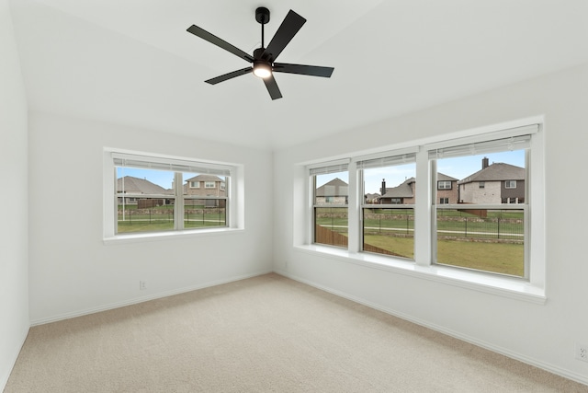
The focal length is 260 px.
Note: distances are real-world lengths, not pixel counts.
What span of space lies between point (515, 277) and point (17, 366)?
4.50 meters

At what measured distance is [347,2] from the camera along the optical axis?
6.97 feet

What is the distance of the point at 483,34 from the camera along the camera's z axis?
6.69ft

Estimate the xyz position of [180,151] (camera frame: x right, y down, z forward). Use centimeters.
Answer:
(-166, -66, 383)

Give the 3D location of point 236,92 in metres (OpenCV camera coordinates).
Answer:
(-0.78, -1.40, 3.54)

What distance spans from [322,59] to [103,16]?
2.01m

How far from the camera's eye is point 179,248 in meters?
3.86

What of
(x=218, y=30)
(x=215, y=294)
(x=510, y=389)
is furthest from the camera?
(x=215, y=294)

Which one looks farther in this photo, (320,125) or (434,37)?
(320,125)

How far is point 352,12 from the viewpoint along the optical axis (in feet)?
7.29

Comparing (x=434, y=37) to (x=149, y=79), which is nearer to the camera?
(x=434, y=37)

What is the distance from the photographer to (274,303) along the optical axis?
3477 millimetres

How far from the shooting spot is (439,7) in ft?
6.50

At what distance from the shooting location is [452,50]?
222 cm

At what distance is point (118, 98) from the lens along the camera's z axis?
3.02m

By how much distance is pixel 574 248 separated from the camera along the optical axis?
201 centimetres

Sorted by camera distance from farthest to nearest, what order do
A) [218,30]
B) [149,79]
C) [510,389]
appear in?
[149,79] → [218,30] → [510,389]

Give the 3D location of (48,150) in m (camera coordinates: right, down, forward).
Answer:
(-2.71, -0.51, 2.88)

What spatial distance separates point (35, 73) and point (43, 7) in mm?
757

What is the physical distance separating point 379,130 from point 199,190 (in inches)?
119

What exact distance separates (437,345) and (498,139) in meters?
2.08

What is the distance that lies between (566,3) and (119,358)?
428cm

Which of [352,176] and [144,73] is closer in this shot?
[144,73]
